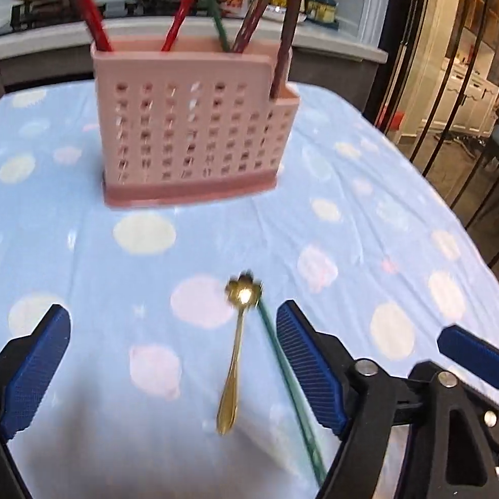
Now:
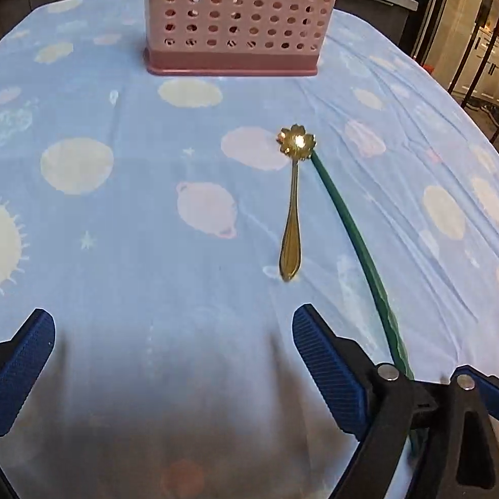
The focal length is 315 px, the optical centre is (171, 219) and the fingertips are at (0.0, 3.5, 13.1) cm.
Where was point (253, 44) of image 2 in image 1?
[208, 171]
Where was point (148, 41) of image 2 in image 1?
[104, 169]
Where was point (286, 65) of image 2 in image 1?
[244, 184]
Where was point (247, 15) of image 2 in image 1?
[202, 144]
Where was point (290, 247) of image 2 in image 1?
[227, 402]
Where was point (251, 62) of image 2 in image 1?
[207, 188]
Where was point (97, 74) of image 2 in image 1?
[56, 205]
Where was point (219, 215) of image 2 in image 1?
[166, 377]
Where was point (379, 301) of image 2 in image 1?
[307, 439]
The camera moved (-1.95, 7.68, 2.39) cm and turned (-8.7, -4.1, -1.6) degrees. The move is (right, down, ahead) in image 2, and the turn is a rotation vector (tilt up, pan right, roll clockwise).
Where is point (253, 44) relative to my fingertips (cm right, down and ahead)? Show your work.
Match in image 1: (208, 171)
Lens distortion: too large to triangulate
Depth ~ 25.5 cm
Right of the camera ~ 7.7 cm
Down from the camera ~ -16.4 cm
From the fingertips = (right, down, depth) - fingertips = (7.7, -16.4, 25.5) - (0.0, 3.5, 13.1) = (7.7, -19.9, 12.4) cm
Between the fingers? no
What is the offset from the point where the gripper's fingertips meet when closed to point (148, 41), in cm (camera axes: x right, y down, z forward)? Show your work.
Match in image 1: (104, 169)
Lens distortion: too large to triangulate
Depth ~ 25.9 cm
Right of the camera ~ -2.2 cm
Down from the camera ~ -16.7 cm
From the fingertips = (right, down, depth) - fingertips = (-2.2, -16.7, 25.9) - (0.0, 3.5, 13.1) = (-2.2, -20.2, 12.8) cm
Between the fingers? no
